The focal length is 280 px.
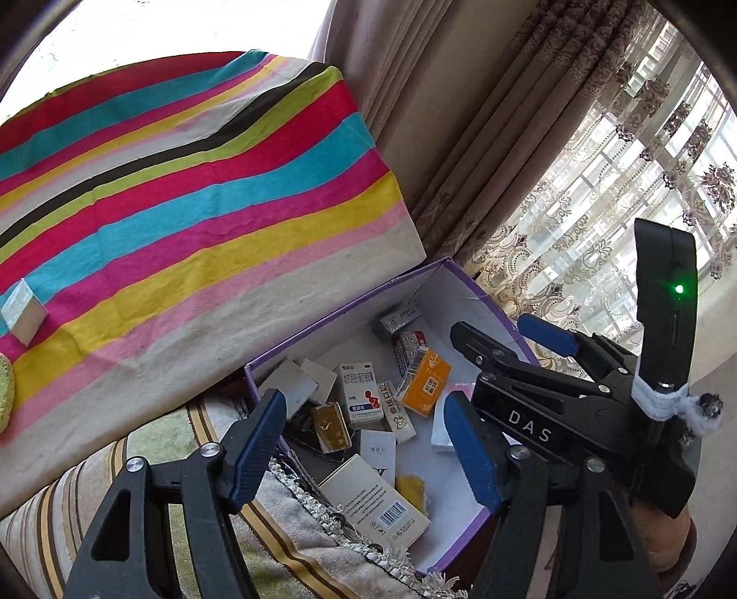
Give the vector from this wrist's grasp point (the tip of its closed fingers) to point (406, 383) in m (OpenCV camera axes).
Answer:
(0.050, 0.041, 0.194)

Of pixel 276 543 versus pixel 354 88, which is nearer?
pixel 276 543

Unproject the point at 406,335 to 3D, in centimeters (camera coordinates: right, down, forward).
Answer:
(5.6, 2.2, 37.7)

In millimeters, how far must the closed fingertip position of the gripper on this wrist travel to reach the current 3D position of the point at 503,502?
84

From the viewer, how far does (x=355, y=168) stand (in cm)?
35.5

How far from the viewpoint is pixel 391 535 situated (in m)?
0.19

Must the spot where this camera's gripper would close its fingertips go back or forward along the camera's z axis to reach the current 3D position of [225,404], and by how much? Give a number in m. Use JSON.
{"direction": "forward", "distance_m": 0.063}

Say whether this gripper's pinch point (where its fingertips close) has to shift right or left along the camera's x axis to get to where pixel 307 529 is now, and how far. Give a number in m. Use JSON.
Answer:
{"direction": "left", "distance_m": 0.029}

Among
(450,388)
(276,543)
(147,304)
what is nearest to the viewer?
(276,543)

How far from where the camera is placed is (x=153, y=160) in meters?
0.28

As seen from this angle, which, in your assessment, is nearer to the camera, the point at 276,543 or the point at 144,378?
the point at 276,543

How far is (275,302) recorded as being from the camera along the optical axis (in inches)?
9.58

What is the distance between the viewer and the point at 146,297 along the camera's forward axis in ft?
0.64

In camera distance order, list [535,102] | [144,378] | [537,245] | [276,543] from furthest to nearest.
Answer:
[537,245]
[535,102]
[144,378]
[276,543]

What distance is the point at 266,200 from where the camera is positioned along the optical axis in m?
0.31

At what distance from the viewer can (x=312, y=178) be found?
0.35 meters

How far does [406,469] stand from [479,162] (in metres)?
0.86

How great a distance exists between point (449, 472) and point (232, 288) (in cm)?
33.4

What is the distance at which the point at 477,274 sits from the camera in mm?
1157

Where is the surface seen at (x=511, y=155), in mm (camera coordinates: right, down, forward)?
(438, -484, 655)

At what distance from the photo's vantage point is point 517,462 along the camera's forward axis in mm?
67

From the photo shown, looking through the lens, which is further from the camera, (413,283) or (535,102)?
(535,102)

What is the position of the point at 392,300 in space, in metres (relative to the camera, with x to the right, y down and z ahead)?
(0.036, -0.023, 0.362)

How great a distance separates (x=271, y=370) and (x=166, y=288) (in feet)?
0.40

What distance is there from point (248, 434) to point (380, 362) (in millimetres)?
297

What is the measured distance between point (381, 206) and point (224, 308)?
9.51 inches

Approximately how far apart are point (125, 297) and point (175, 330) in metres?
0.07
